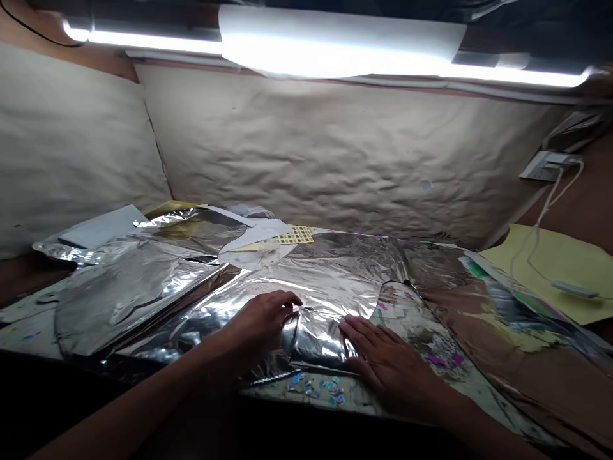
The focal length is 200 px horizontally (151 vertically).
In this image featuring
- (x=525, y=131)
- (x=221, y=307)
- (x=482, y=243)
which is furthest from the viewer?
(x=482, y=243)

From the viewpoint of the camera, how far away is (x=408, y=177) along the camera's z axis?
598mm

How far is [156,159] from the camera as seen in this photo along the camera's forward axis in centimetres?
64.0

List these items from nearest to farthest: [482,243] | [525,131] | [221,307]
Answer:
[221,307] → [525,131] → [482,243]

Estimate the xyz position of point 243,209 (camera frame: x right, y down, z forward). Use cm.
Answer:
(-22.5, -9.9, 72.5)

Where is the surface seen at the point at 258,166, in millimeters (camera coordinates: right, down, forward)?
(-151, -266, 637)

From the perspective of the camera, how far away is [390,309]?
426 mm

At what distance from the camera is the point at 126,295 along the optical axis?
0.395m

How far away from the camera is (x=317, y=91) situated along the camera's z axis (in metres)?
0.482

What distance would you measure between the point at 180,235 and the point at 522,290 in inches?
38.29

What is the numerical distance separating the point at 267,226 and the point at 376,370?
0.569 metres

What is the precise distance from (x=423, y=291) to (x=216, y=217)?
2.295 ft

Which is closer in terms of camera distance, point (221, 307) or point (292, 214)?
point (221, 307)

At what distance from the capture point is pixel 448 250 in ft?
2.305

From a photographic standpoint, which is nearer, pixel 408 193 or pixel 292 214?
pixel 408 193

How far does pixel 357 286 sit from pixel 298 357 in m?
0.232

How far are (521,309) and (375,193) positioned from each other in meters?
0.537

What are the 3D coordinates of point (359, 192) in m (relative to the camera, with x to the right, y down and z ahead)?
(0.173, -0.160, 0.645)

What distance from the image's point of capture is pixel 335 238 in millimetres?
727

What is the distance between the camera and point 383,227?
28.76 inches

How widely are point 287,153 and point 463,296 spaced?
697mm

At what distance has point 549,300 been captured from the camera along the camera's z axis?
48.3 cm

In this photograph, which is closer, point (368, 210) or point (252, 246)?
point (252, 246)
